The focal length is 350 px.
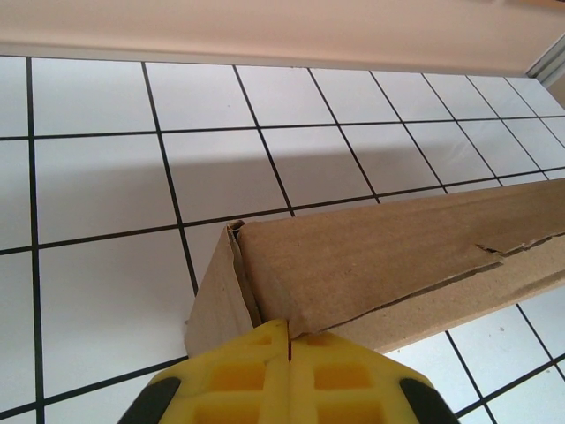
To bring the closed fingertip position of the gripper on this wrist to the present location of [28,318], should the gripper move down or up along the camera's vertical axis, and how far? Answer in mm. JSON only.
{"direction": "down", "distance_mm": 31}

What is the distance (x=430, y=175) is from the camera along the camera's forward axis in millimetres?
408

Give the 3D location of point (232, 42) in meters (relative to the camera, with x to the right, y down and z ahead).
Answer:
(-0.058, -0.206, 0.418)

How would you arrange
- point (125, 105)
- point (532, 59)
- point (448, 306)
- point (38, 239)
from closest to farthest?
point (448, 306), point (38, 239), point (125, 105), point (532, 59)

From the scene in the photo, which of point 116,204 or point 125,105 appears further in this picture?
point 125,105

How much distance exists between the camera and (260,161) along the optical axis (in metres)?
0.34

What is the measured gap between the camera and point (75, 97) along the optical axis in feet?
1.03

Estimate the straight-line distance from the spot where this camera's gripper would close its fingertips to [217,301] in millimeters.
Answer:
56

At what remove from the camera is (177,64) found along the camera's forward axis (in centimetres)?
37.6

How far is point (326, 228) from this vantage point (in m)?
0.12

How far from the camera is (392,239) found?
12.1 cm

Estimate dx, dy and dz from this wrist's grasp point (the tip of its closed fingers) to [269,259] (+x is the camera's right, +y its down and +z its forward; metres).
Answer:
(-0.005, -0.021, 0.011)

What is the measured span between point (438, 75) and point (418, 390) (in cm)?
58.3

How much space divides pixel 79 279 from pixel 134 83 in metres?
0.20

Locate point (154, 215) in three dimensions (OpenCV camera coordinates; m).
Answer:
(-0.101, 0.001, 0.278)

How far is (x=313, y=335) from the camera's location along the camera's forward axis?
0.08 meters

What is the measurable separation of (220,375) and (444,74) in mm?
607

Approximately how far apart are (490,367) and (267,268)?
0.29 metres

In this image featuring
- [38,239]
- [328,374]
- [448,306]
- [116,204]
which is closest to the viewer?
[328,374]

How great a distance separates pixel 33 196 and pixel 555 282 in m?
0.32

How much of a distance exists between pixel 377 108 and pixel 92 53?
1.079ft

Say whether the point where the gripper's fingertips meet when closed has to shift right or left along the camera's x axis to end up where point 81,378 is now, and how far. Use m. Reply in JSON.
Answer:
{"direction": "left", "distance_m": 0.122}

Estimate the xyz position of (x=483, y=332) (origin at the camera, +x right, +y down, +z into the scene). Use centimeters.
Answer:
(18.4, 10.8, 31.5)

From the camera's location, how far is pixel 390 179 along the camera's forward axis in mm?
383

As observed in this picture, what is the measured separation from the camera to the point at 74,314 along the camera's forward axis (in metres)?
0.23

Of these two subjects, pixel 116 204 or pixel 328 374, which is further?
pixel 116 204

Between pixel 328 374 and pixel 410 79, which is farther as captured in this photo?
pixel 410 79
